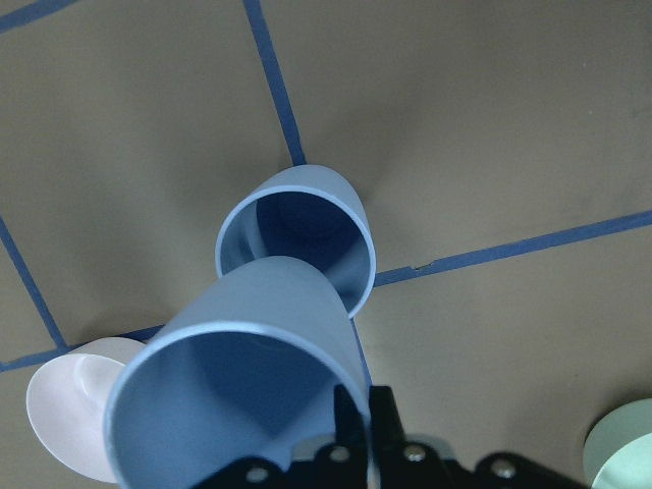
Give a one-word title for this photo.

Cups

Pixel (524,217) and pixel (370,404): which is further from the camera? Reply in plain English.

Between pixel (524,217) and pixel (370,404), the one lying at greater depth is pixel (524,217).

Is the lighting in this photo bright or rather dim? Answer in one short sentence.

The lighting is rather dim, with soft shadows on the surface.

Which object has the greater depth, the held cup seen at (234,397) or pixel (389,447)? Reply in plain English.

Between the held cup seen at (234,397) and pixel (389,447), the one lying at greater depth is the held cup seen at (234,397).

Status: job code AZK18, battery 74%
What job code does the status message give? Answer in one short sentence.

The job code is AZK18.

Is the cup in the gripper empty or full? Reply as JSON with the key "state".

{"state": "empty"}

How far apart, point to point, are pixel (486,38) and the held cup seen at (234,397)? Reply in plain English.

The distance from pixel (486,38) to the held cup seen at (234,397) is 9.6 inches.

